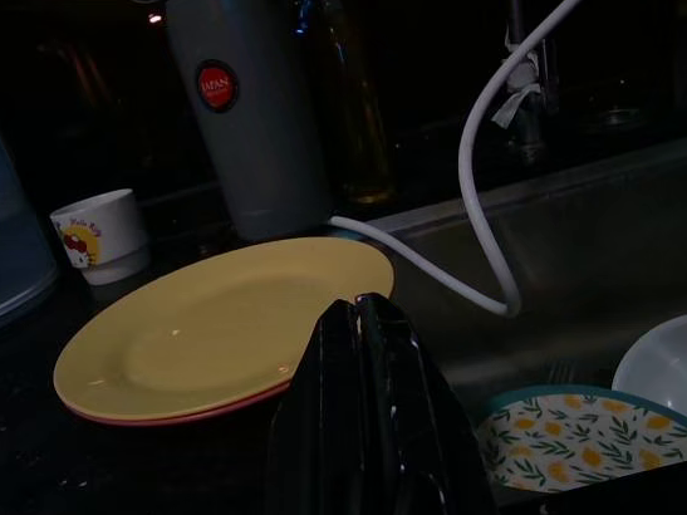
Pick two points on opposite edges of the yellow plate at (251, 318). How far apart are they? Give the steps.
Physical size ≈ 20.5 cm
Edge pixels: (58, 393), (390, 265)
Apparent size = sqrt((390 - 58)^2 + (393 - 265)^2) = 356 px
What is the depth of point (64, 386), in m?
0.292
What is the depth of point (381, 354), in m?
0.080
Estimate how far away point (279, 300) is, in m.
0.367
